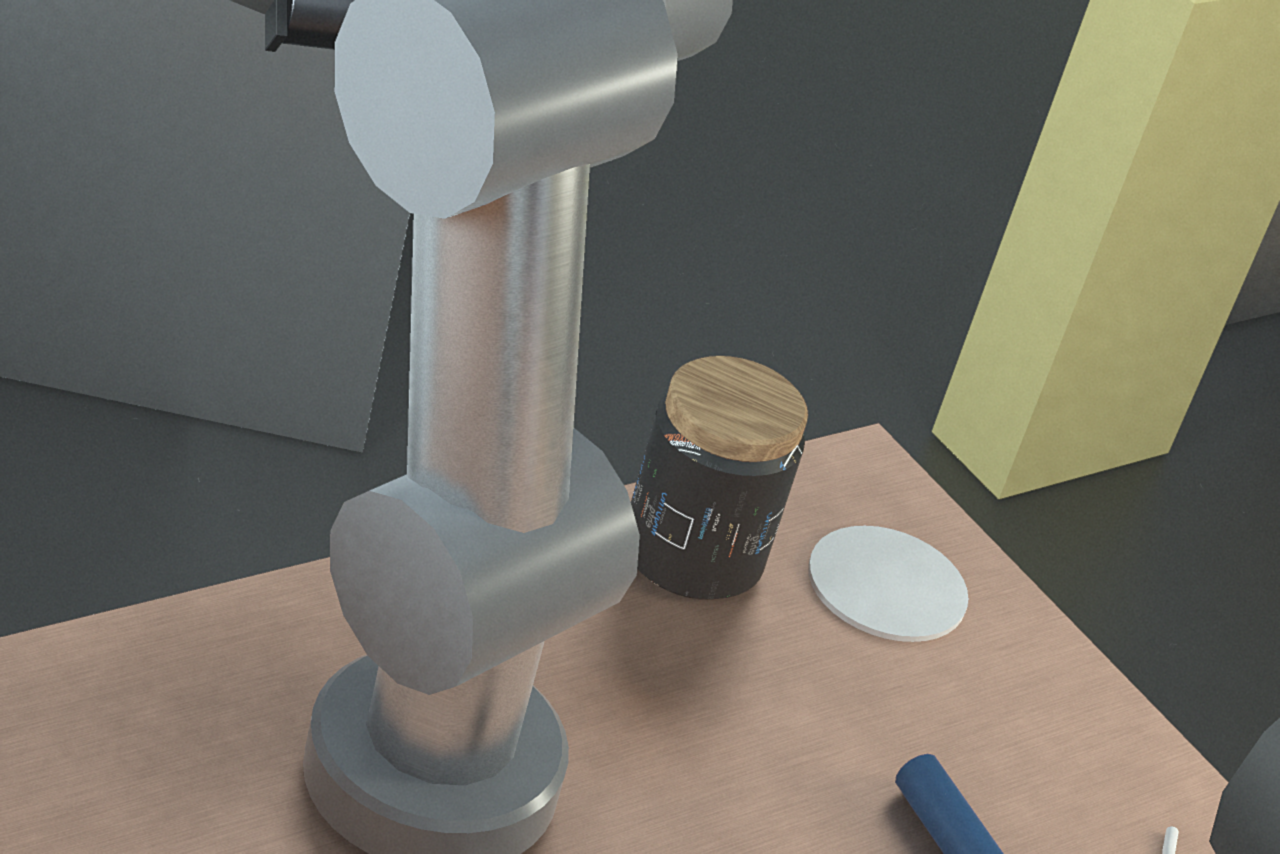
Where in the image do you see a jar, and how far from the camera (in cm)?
[717,476], 132.7 cm

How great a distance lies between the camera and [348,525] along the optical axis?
112.6 cm

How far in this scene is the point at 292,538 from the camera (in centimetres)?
232.5

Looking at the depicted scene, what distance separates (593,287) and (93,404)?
0.590 metres

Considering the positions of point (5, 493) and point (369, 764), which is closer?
point (369, 764)

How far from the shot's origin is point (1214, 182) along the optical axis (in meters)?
2.456

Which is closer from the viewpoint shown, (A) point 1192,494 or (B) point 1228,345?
(A) point 1192,494

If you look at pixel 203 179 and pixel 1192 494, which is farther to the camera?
pixel 1192 494

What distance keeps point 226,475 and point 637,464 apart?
0.410 m

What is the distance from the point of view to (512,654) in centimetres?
112.7

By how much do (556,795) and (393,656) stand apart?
0.416 feet

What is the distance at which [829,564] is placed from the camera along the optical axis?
1.428m

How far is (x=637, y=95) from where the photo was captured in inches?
40.54

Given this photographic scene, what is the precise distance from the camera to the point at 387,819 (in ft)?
3.837

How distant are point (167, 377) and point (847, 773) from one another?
1246 millimetres

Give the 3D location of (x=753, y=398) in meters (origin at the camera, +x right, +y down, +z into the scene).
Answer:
(0.060, -0.015, 1.347)

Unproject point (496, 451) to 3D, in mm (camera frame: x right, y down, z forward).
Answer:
(-61, 10, 1082)

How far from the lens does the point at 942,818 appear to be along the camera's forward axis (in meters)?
1.263
